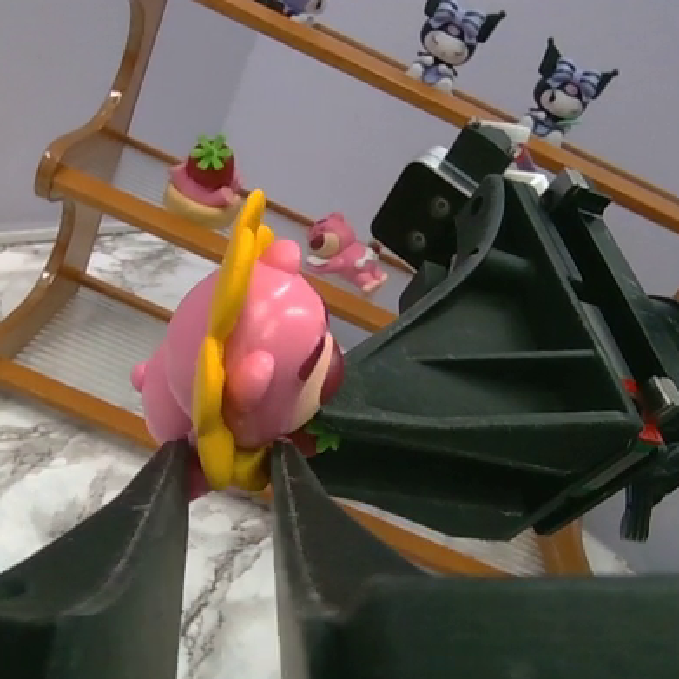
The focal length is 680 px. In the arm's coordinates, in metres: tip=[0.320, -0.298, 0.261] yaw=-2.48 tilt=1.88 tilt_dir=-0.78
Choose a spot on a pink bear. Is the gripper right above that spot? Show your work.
Pink bear: at (285, 369)
Spot straight below the gripper: (236, 458)
Gap right in the image ≈ -0.002 m
Gap up in the image ≈ -0.015 m, ignoring height (the point only appears above the landing spot because of the viewpoint)
Image right, in the arm's axes = (cos(yaw), sin(yaw)) = (cos(-2.48), sin(-2.48)) = (-0.789, -0.614)
Image up, in the arm's axes = (-sin(yaw), cos(yaw)) = (0.614, -0.789)
Move = gap right × image right + gap up × image up = -0.002 × (-0.789, -0.614) + (-0.015) × (0.614, -0.789) = (-0.008, 0.013) m
Goal = tip + move = (0.320, -0.298) + (-0.008, 0.013) = (0.312, -0.285) m
Length of the move = √((-0.008)² + 0.013²) = 0.015 m
Lined up (within 0.02 m)? 0.015 < 0.02, so yes
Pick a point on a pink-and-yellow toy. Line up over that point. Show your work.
Pink-and-yellow toy: at (243, 369)
Spot straight below the gripper: (236, 458)
Gap right in the image ≈ -0.010 m
Gap up in the image ≈ -0.018 m, ignoring height (the point only appears above the landing spot because of the viewpoint)
Image right, in the arm's axes = (cos(yaw), sin(yaw)) = (cos(-2.48), sin(-2.48)) = (-0.789, -0.614)
Image up, in the arm's axes = (-sin(yaw), cos(yaw)) = (0.614, -0.789)
Move = gap right × image right + gap up × image up = -0.010 × (-0.789, -0.614) + (-0.018) × (0.614, -0.789) = (-0.003, 0.020) m
Goal = tip + move = (0.320, -0.298) + (-0.003, 0.020) = (0.317, -0.278) m
Length of the move = √((-0.003)² + 0.020²) = 0.02022 m
Already lined up (within 0.02 m)? 0.02022 ≥ 0.02, so no
